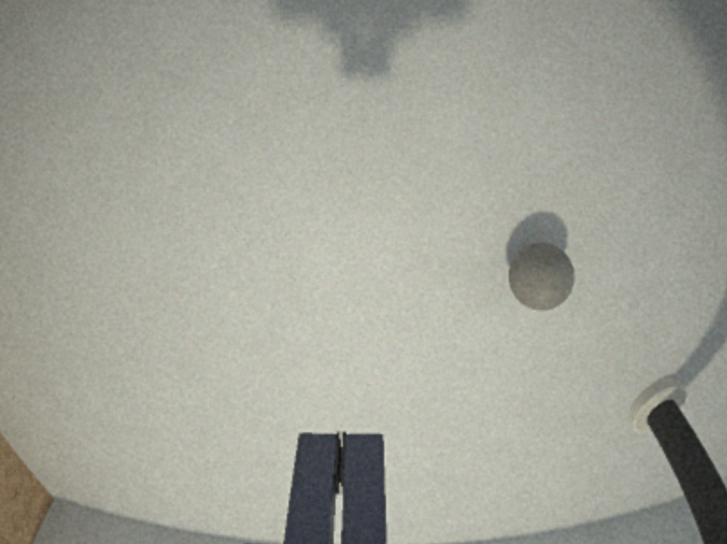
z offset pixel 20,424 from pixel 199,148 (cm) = 19.4
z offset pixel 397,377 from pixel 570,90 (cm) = 13.2
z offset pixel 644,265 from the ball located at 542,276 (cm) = 4.8
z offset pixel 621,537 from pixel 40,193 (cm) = 23.6
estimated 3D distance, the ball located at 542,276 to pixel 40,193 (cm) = 46.9
